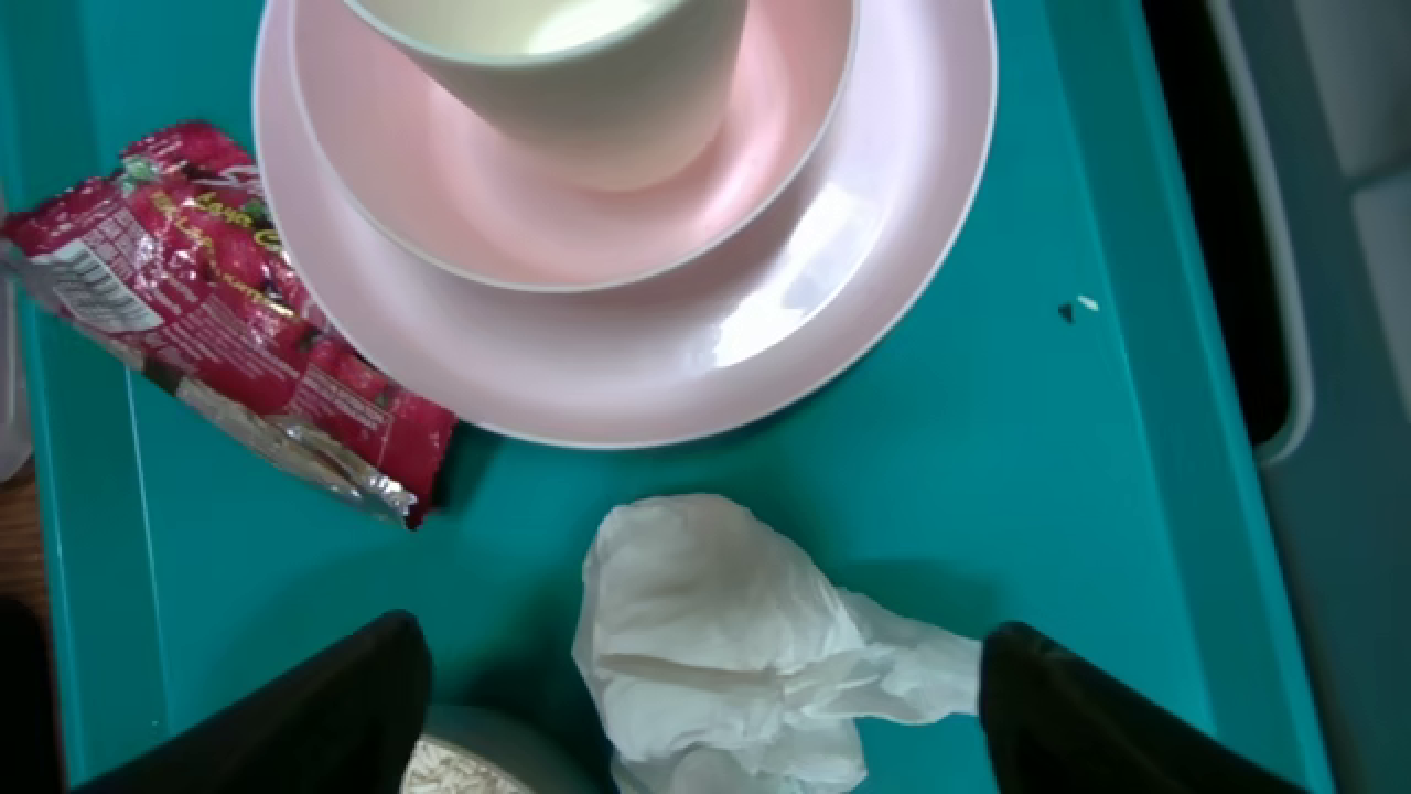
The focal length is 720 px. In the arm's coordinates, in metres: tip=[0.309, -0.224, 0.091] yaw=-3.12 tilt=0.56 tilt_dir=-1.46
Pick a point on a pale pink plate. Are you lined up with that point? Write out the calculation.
Pale pink plate: at (644, 365)
Where the gripper would land: (717, 587)
Gap right in the picture ≈ -0.021 m
Gap up in the picture ≈ 0.050 m
Picture right, in the arm's axes = (cos(yaw), sin(yaw)) = (cos(-3.12), sin(-3.12)) = (-1.000, -0.022)
Picture up, in the arm's axes = (-sin(yaw), cos(yaw)) = (0.022, -1.000)
Move = gap right × picture right + gap up × picture up = -0.021 × (-1.000, -0.022) + 0.050 × (0.022, -1.000) = (0.022, -0.050) m
New position = tip + move = (0.309, -0.224) + (0.022, -0.050) = (0.331, -0.274) m
Length of the move = √(0.022² + (-0.050)²) = 0.055 m
Lined up (within 0.02 m)? 0.055 ≥ 0.02, so no
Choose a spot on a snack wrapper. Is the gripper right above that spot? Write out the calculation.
Snack wrapper: at (144, 254)
Where the gripper would land: (717, 587)
Gap right in the picture ≈ -0.153 m
Gap up in the picture ≈ 0.078 m
Picture right, in the arm's axes = (cos(yaw), sin(yaw)) = (cos(-3.12), sin(-3.12)) = (-1.000, -0.022)
Picture up, in the arm's axes = (-sin(yaw), cos(yaw)) = (0.022, -1.000)
Move = gap right × picture right + gap up × picture up = -0.153 × (-1.000, -0.022) + 0.078 × (0.022, -1.000) = (0.155, -0.075) m
New position = tip + move = (0.309, -0.224) + (0.155, -0.075) = (0.464, -0.299) m
Length of the move = √(0.155² + (-0.075)²) = 0.172 m
Lined up (within 0.02 m)? 0.172 ≥ 0.02, so no
